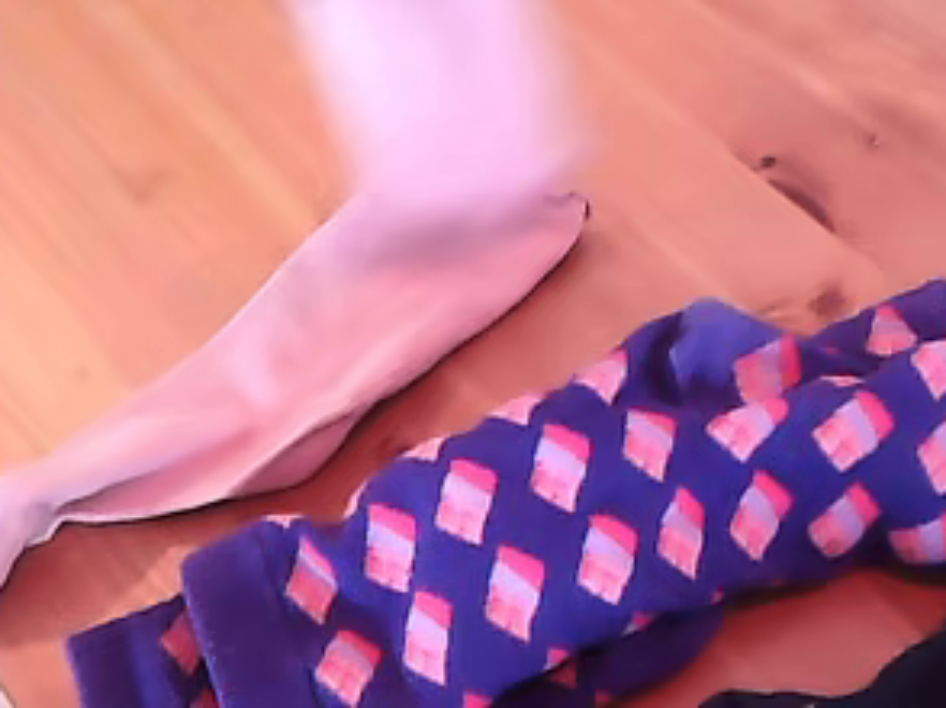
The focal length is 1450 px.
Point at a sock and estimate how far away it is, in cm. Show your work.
Pixel: (538, 561)
Endpoints: (550, 398), (642, 686)
Span in the image = sqrt((642 - 550)**2 + (686 - 398)**2) = 302 px
Actual span ~ 8.5 cm
Distance from the camera = focal length * actual span / span in the image = 1450 * 8.5 / 302 = 40.8 cm
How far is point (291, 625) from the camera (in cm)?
39.7
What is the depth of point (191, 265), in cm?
52.3
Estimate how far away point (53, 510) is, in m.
0.44
